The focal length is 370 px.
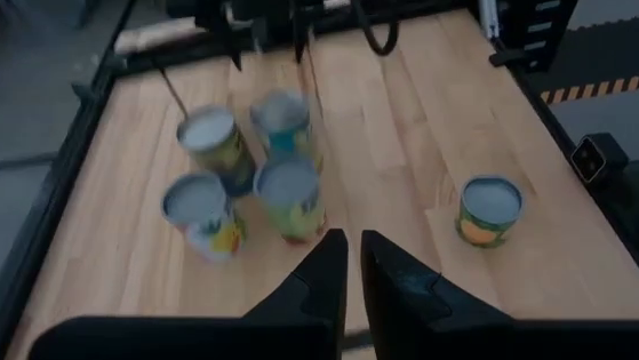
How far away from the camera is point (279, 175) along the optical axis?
0.378 m

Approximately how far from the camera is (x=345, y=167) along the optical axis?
53.3cm

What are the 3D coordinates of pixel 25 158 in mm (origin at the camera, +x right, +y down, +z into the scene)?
(-1787, -132, 2261)

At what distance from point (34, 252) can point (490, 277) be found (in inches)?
23.77

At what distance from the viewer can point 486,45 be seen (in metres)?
0.658

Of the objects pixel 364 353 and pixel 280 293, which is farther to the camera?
pixel 364 353

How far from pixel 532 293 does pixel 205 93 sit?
0.625m

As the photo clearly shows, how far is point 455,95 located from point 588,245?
0.292m

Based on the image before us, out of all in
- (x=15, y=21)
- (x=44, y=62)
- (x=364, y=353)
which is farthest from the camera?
(x=15, y=21)

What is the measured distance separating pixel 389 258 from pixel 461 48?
2.229ft

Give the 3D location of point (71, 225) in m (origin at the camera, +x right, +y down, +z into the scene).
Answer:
(-0.377, 0.070, 0.564)

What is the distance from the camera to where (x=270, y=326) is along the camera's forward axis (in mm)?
34

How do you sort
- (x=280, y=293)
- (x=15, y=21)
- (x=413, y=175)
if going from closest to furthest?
(x=280, y=293), (x=413, y=175), (x=15, y=21)

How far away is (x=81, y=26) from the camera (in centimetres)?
324.4

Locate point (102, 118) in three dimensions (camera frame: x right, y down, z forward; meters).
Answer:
(-0.424, -0.120, 0.727)

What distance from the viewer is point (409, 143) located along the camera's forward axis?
0.543m

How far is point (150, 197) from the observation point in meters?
0.573

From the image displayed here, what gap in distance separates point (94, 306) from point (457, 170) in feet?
1.644

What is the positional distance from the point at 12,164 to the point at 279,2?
2642mm

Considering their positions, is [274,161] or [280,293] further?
[274,161]

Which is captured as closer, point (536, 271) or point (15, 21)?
point (536, 271)

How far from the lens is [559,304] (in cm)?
37.3

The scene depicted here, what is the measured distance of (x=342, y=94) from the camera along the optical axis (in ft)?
2.100
